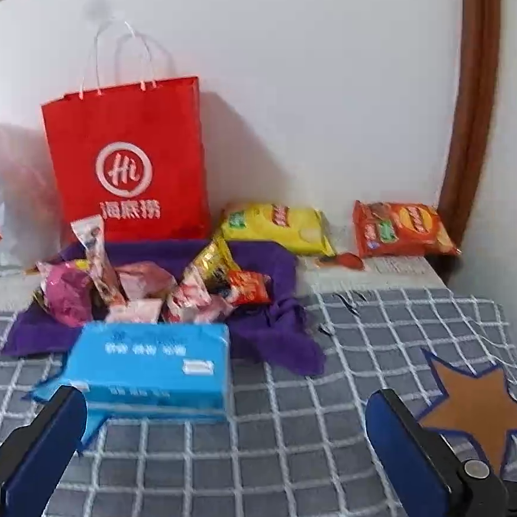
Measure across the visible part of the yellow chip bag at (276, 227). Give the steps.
Actual span ≈ 16.7 cm
Endpoints: (221, 222), (324, 232)
Span in pixels = √((324 - 221)² + (232 - 222)²) = 103 px
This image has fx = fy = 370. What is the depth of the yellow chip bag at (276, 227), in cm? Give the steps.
Depth = focal length × actual span / span in pixels = 370 × 16.7 / 103 = 60.0 cm
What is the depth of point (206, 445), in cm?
31.4
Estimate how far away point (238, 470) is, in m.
0.293
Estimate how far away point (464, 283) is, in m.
0.608
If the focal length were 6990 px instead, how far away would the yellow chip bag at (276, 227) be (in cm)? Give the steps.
Depth = focal length × actual span / span in pixels = 6990 × 16.7 / 103 = 1133.3 cm
